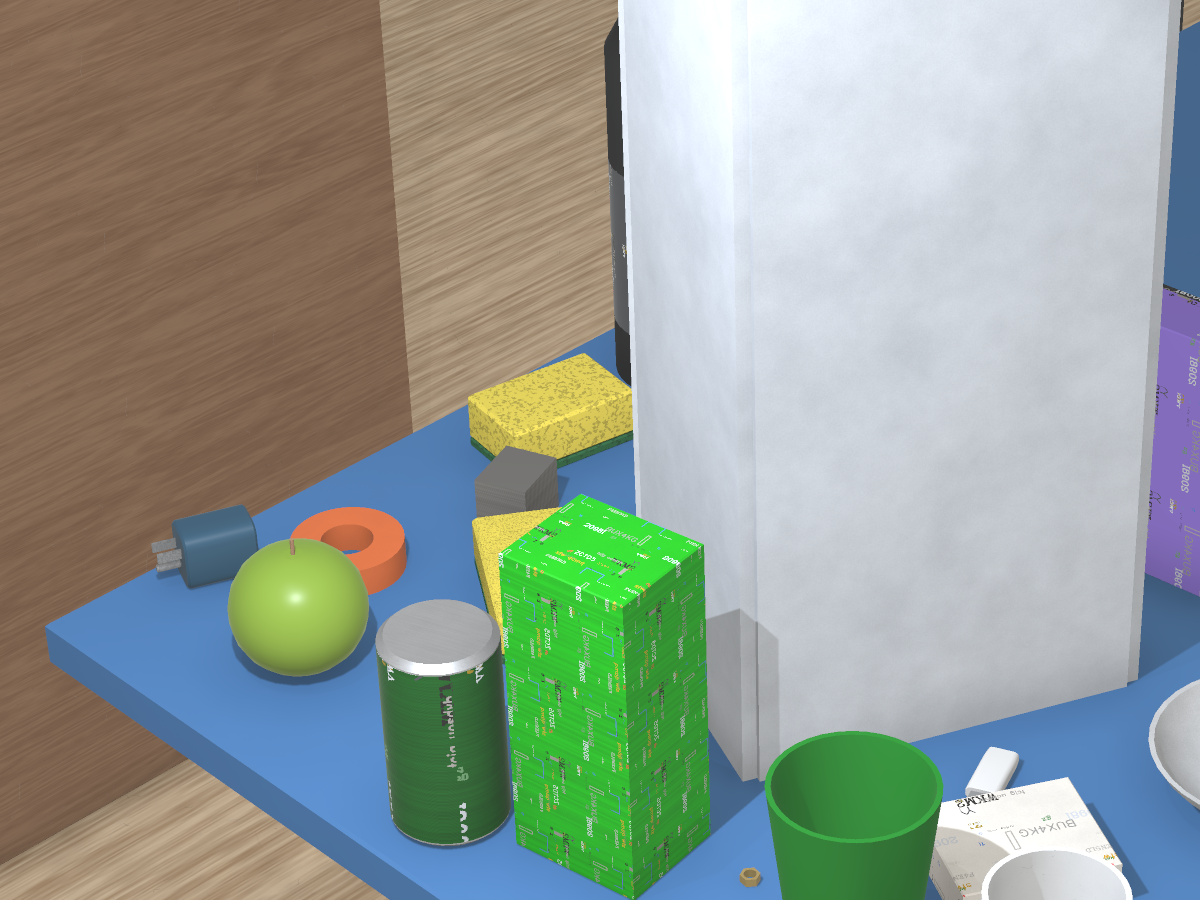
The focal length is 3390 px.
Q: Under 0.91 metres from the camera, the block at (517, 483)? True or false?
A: false
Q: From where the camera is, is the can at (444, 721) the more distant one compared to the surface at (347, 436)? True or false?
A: false
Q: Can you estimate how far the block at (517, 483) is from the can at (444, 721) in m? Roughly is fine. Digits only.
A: 0.3
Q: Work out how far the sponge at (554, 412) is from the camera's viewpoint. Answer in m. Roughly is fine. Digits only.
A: 2.1
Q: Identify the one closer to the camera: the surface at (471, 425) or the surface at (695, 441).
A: surface at (695, 441)
